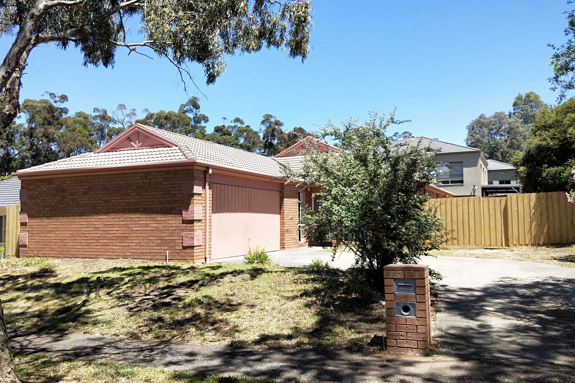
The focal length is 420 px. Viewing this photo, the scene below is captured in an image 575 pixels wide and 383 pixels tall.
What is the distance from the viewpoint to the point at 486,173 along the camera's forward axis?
40777 mm

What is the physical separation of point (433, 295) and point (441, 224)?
4.87ft

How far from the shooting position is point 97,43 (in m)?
10.2

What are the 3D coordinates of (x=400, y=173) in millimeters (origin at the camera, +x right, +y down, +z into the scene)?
(2074, -329, 7794)

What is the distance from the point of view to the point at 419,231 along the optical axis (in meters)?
7.52

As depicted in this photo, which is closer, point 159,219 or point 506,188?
point 159,219

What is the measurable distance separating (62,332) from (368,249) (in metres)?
5.46

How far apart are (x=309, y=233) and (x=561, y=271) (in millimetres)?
6955

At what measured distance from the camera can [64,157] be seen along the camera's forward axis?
42.1 metres

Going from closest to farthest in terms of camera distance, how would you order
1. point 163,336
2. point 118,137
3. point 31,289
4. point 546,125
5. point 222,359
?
point 222,359
point 163,336
point 31,289
point 118,137
point 546,125

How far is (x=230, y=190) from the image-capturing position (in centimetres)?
1394

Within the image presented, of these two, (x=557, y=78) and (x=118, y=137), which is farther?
(x=118, y=137)

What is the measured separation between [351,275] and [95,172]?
9.03m

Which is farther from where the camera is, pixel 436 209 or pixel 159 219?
pixel 159 219

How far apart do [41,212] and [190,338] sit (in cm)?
1036

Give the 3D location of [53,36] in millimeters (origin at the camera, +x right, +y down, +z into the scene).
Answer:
(-4260, -2820, 7746)

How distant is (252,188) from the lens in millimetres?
15091

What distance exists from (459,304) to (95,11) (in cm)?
972

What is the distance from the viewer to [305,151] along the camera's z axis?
931cm

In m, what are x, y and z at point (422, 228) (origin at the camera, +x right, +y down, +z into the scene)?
(2.41, 0.67, 7.60)

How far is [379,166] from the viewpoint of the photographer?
8.02 metres

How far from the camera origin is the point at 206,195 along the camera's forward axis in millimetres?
12540

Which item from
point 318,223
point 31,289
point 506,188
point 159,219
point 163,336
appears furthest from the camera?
point 506,188
